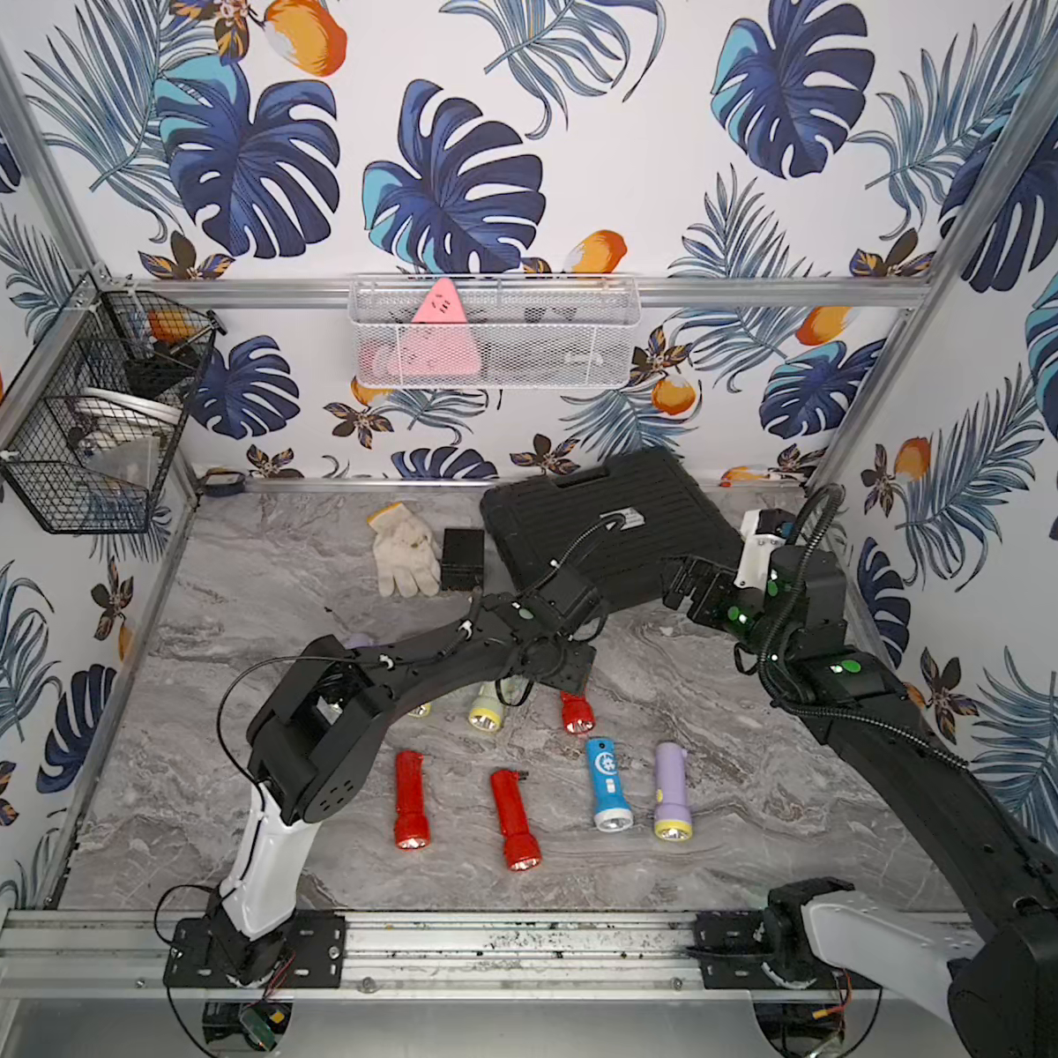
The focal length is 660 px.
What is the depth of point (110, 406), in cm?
79.7
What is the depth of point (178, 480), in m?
1.22
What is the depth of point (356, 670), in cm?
54.2
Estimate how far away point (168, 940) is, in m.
0.75
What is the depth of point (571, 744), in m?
0.92
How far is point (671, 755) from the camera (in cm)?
88.9
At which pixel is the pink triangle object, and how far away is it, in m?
(425, 357), 0.905 m
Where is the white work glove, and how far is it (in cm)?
(407, 558), 112.5 cm
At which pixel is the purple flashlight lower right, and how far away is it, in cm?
(673, 823), 82.2 cm
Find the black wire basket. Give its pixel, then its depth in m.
(85, 440), 0.855 m
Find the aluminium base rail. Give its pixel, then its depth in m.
(439, 950), 0.773 m
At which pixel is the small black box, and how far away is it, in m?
(463, 566), 1.067 m
